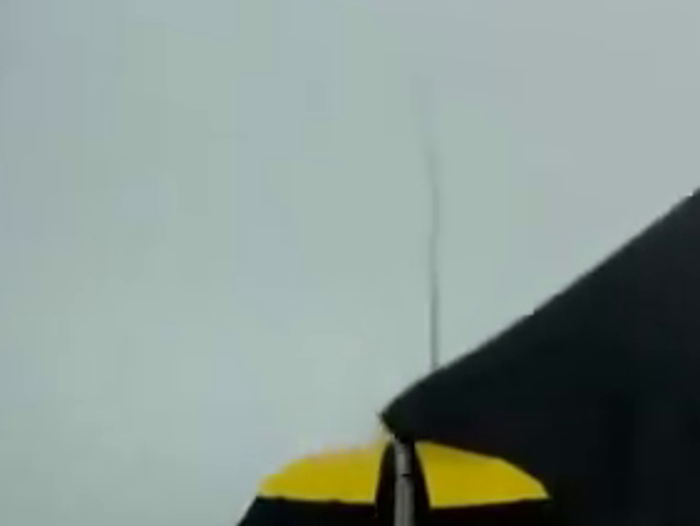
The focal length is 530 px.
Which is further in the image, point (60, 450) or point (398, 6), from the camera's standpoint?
point (398, 6)

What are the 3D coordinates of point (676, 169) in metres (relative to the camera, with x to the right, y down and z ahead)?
(0.120, -0.033, 0.166)

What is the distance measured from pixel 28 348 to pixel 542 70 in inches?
9.40

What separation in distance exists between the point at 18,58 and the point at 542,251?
0.399 metres

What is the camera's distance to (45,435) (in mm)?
144

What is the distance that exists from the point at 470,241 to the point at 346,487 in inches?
3.65

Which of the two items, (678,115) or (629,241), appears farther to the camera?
(678,115)

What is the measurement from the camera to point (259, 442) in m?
0.135

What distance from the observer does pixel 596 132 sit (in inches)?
7.22

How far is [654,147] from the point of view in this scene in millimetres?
174

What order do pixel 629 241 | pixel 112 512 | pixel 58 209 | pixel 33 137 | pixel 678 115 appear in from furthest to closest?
pixel 33 137, pixel 58 209, pixel 678 115, pixel 629 241, pixel 112 512

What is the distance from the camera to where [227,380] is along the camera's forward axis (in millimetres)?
148

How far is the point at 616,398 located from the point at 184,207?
16.0 cm

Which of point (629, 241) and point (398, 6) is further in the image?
point (398, 6)

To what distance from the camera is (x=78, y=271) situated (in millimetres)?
183

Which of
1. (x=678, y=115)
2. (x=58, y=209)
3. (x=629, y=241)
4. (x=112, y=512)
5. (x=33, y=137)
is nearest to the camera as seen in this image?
(x=112, y=512)

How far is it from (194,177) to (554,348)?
5.81 inches

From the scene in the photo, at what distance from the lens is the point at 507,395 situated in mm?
126

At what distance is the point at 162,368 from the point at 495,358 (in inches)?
3.85

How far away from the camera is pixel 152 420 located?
14.3cm

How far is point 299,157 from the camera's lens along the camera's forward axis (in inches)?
7.85

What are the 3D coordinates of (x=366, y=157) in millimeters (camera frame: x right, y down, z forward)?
(6, -39, 194)

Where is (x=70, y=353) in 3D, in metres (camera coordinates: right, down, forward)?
(-0.096, 0.032, 0.161)
